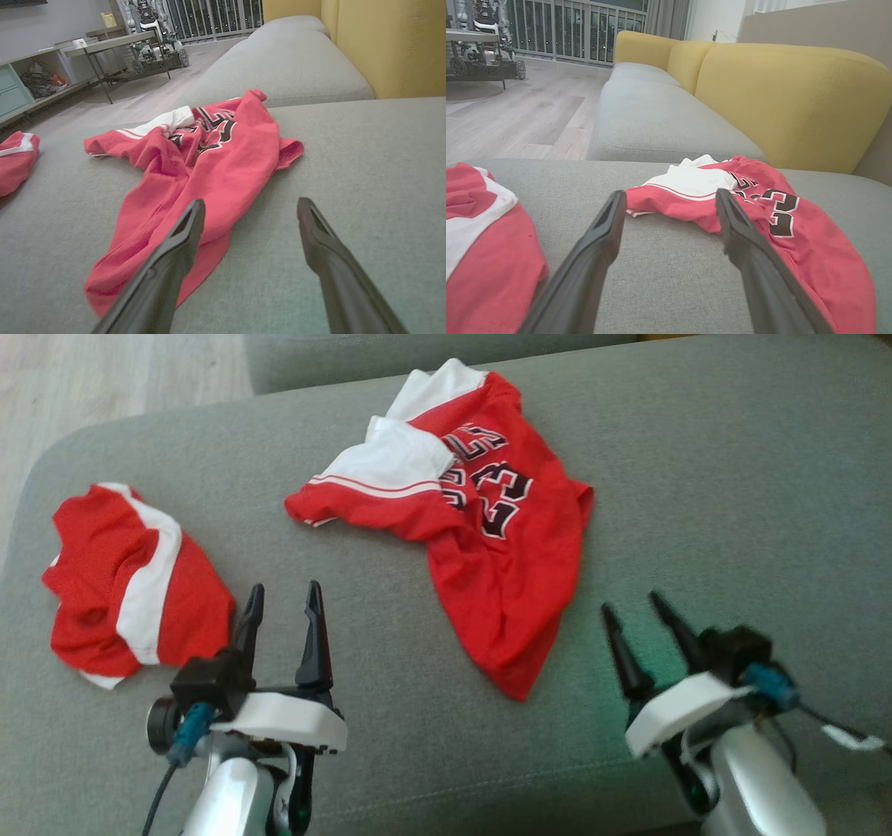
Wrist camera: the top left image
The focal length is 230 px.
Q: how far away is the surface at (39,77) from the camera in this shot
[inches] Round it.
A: 89 in.
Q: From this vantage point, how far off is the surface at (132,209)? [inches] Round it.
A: 9 in.
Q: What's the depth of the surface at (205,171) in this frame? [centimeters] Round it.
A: 22 cm.
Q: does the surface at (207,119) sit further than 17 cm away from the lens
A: Yes.
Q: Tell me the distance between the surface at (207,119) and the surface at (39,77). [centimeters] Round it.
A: 266 cm.
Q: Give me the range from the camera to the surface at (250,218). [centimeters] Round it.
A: 20 cm.
